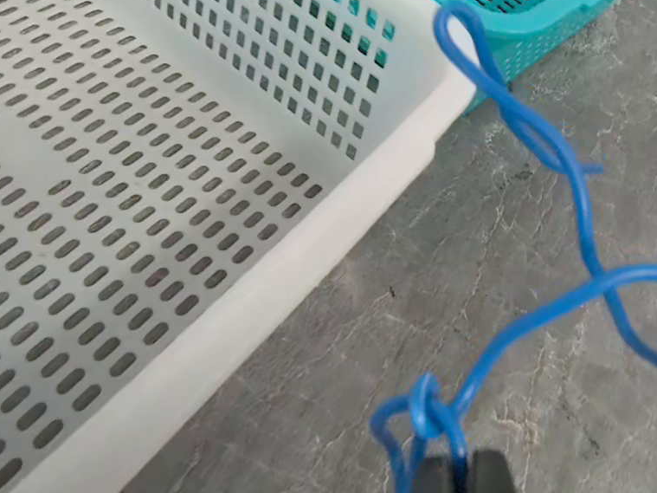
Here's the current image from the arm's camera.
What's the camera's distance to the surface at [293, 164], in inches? Roughly 12.6 in.
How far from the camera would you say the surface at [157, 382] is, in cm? I'd estimate 16.3 cm.
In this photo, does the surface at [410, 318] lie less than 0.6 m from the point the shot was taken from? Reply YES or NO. YES
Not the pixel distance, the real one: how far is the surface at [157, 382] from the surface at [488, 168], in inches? About 9.0 in, straight-line.
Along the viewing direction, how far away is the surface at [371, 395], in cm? The surface at [371, 395] sits about 26.9 cm away.
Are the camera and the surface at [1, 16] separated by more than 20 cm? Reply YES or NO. YES
